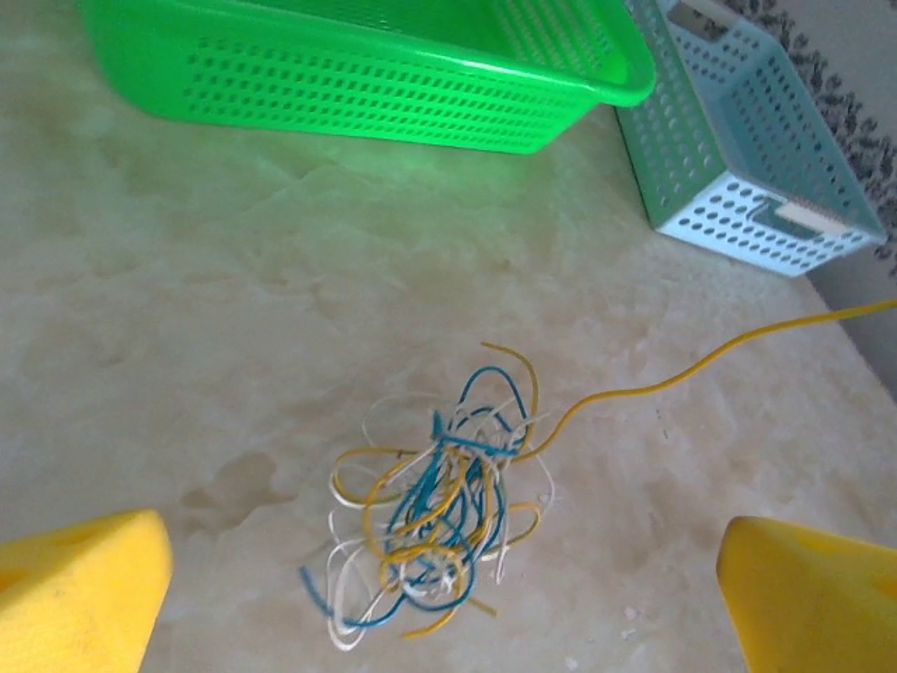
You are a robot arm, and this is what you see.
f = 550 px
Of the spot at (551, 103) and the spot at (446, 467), the spot at (551, 103) is higher.
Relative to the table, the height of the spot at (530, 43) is 34 mm.
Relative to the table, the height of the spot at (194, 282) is 0 mm.
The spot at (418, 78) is 69 mm above the table.
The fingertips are 158 mm off the table.
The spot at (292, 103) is 35 mm above the table.
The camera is 246 mm above the table.
